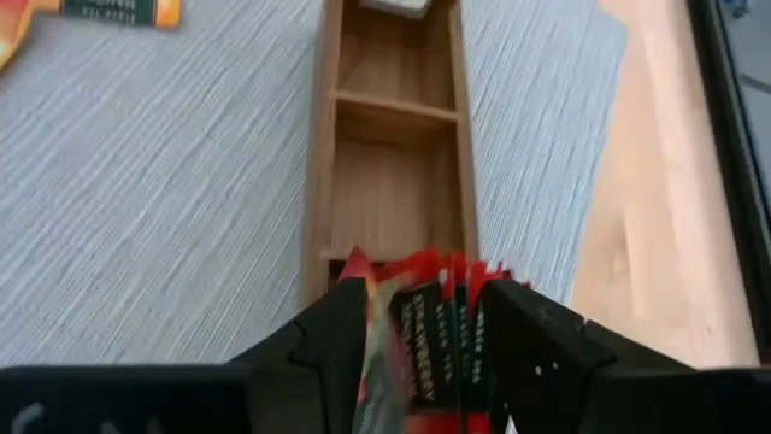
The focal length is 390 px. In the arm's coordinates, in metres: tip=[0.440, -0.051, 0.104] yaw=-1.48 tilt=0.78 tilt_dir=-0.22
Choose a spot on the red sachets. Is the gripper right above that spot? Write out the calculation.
Red sachets: at (415, 271)
Going straight down, the gripper lands at: (399, 299)
Error right in the image ≈ 0.006 m
Error up in the image ≈ 0.010 m
Image right, in the arm's axes = (cos(yaw), sin(yaw)) = (cos(-1.48), sin(-1.48)) = (0.091, -0.996)
Image up, in the arm's axes = (-sin(yaw), cos(yaw)) = (0.996, 0.091)
Move = error right × image right + error up × image up = 0.006 × (0.091, -0.996) + 0.010 × (0.996, 0.091) = (0.011, -0.005) m
Target = tip + move = (0.440, -0.051) + (0.011, -0.005) = (0.451, -0.056) m
Length of the move = √(0.011² + (-0.005)²) = 0.012 m
Lined up (within 0.02 m)? 0.012 < 0.02, so yes
